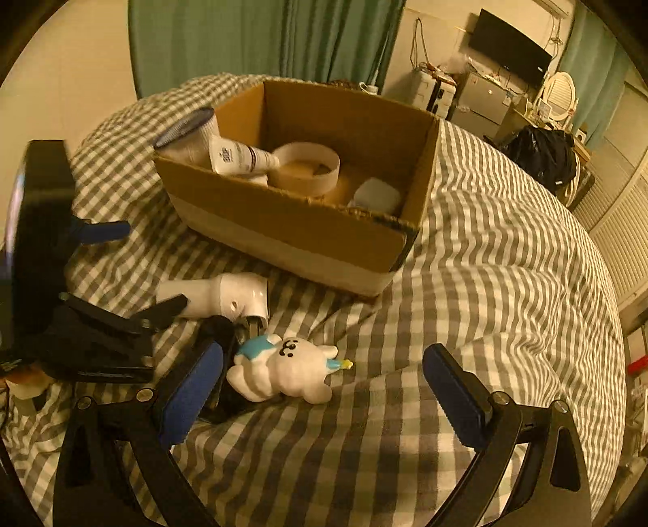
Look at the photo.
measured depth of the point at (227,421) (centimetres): 14
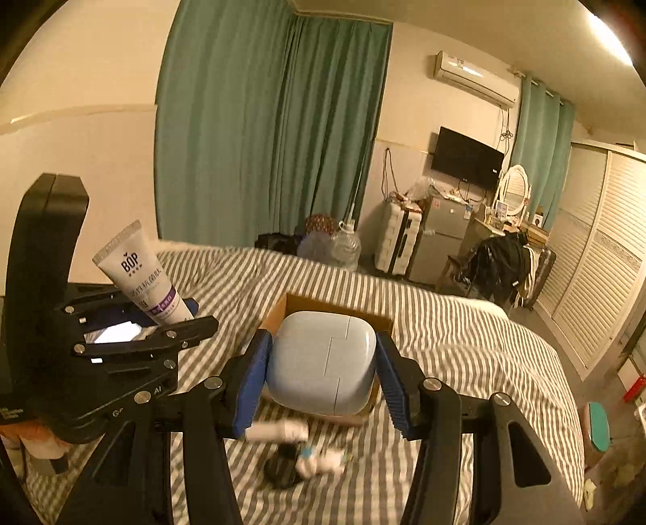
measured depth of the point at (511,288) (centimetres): 116
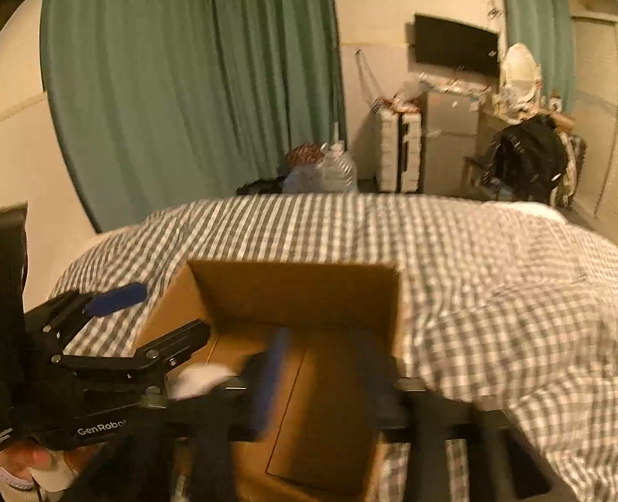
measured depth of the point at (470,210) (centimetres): 39
